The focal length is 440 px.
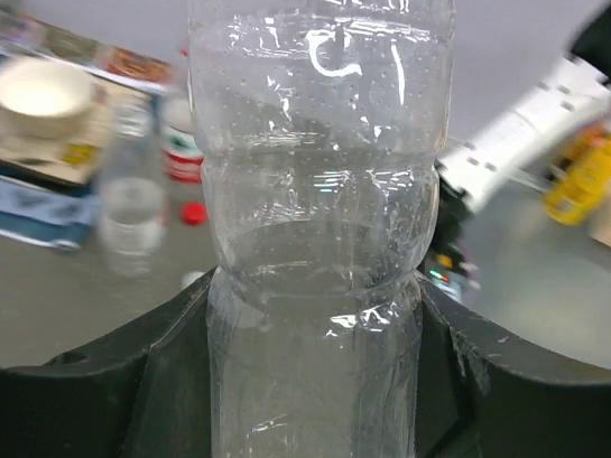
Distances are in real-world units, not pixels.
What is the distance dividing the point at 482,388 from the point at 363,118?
0.171ft

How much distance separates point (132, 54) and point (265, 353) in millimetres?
782

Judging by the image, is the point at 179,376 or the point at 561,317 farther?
the point at 561,317

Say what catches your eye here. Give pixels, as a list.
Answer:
- uncapped bottle [322,175]
- clear bottle [322,231]

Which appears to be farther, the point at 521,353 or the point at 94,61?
the point at 94,61

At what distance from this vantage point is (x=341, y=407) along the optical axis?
0.10m

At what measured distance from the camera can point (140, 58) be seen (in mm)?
745

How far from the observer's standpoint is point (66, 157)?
1.872ft

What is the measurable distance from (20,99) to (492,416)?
65.7 centimetres

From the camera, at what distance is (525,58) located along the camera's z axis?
69.2 centimetres

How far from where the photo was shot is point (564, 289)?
662 millimetres

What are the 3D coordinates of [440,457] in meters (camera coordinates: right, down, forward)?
(0.028, 0.048, 0.092)

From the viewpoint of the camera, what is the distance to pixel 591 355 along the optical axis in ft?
1.96

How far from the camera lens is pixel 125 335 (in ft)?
0.29

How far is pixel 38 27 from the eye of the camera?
0.73 meters

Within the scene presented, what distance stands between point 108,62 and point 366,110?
0.77 metres

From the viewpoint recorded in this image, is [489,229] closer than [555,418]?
No

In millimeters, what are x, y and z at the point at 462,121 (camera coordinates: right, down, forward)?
(289, -198, 797)
